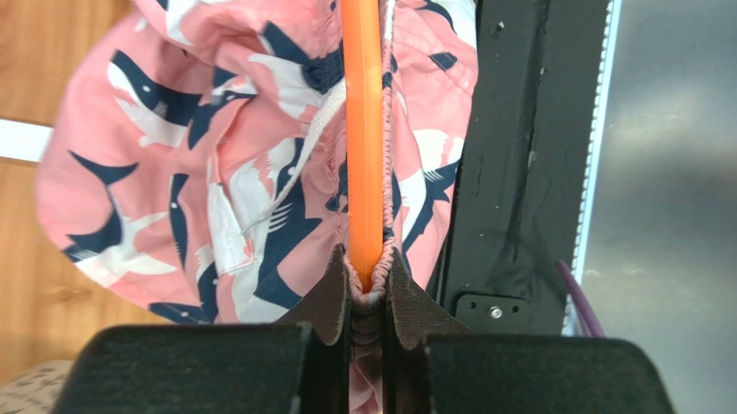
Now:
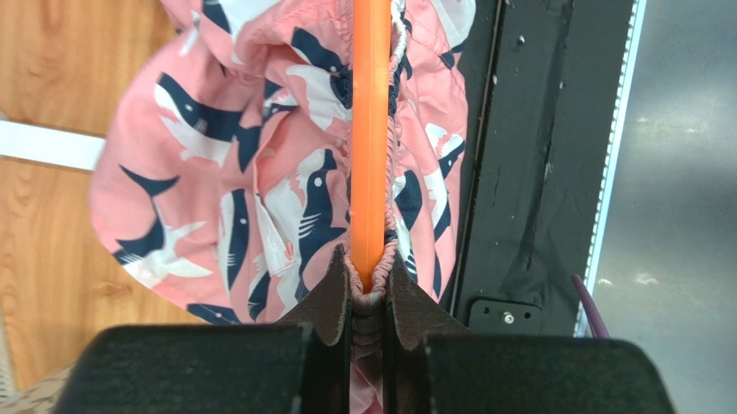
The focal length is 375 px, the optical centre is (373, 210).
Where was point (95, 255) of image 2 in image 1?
[49, 257]
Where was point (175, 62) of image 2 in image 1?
[130, 39]
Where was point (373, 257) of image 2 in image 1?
moved
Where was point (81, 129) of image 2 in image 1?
[33, 119]
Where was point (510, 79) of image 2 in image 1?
[490, 65]
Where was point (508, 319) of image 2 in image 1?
[495, 314]
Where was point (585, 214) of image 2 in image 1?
[571, 203]
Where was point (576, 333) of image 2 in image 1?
[565, 327]
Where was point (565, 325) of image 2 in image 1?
[554, 319]
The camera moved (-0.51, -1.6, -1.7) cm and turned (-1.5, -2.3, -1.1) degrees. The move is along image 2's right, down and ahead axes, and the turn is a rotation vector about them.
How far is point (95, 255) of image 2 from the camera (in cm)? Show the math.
Same point in image 1: (49, 257)
Lens distortion: small
Without the rotation = (49, 257) rotated by (1.5, 2.3, 1.1) degrees = (75, 240)
Disparity in x = 75 - 95 = -20 px
Pixels from centre = 75 - 373 = -298 px
Depth = (focal length * move right - pixels from centre * move ahead) / disparity = (375 * (-0.51) - (-298) * (-1.7)) / (-20) = (-191.25 - 506.6) / (-20) = -697.85 / (-20) = 34.9 cm
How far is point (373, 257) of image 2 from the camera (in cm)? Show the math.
Same point in image 1: it moved, so can't triangulate
Estimated depth ~ 11.8 cm
